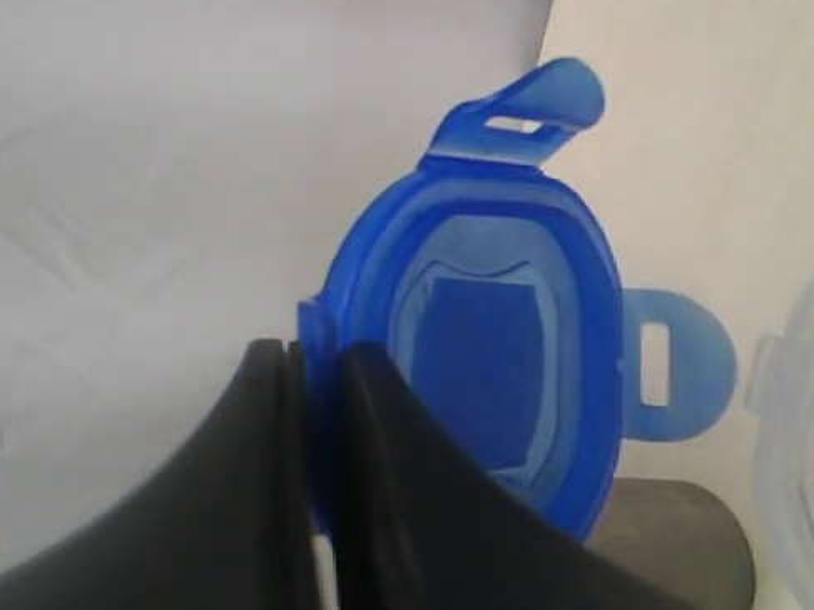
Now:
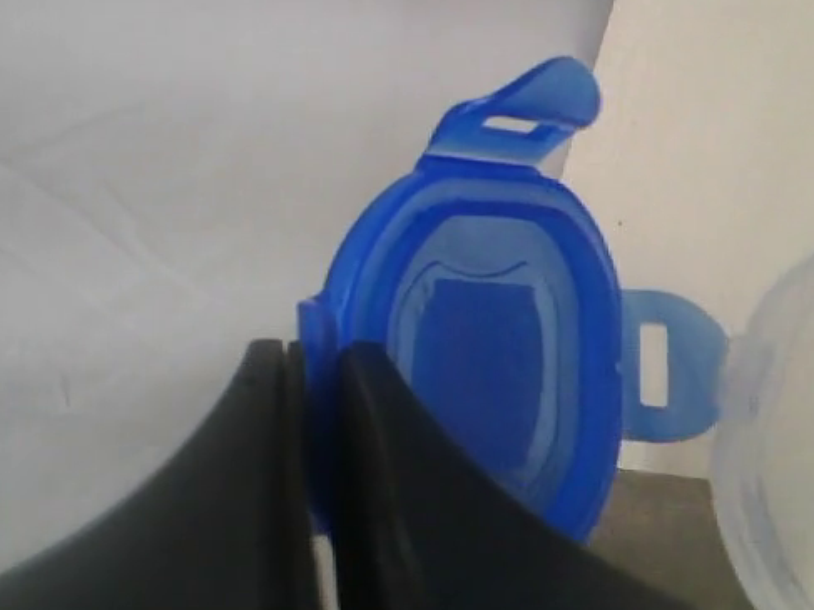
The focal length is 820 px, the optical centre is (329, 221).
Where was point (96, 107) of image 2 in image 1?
[23, 121]
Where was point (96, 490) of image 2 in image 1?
[36, 538]
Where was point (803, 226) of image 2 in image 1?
[762, 214]
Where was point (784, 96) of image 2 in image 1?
[735, 86]
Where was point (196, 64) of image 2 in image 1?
[131, 72]
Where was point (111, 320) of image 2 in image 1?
[47, 351]
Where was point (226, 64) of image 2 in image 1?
[164, 71]
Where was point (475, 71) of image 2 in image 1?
[420, 73]
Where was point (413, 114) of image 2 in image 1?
[360, 119]
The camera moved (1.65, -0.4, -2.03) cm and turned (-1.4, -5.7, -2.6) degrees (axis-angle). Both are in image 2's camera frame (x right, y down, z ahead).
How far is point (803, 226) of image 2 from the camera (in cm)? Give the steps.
In image 1: (762, 214)
Lens distortion: small
With the camera's turn undone = (762, 214) rotated by (1.4, 5.7, 2.6) degrees = (873, 216)
Shift in x = 873 - 803 = 70 px
Pixels from centre = 873 - 329 = 544 px
Depth = (focal length · move right - pixels from centre · move ahead) / shift = (820 · 1.65 - 544 · (-2.03)) / 70 = (1353 - (-1104.32)) / 70 = 2457.32 / 70 = 35.1 cm
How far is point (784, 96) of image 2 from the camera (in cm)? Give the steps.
In image 1: (735, 86)
Lens distortion: small
With the camera's turn undone = (735, 86) rotated by (1.4, 5.7, 2.6) degrees = (851, 79)
Shift in x = 851 - 784 = 67 px
Pixels from centre = 851 - 329 = 522 px
Depth = (focal length · move right - pixels from centre · move ahead) / shift = (820 · 1.65 - 522 · (-2.03)) / 67 = (1353 - (-1059.66)) / 67 = 2412.66 / 67 = 36.0 cm
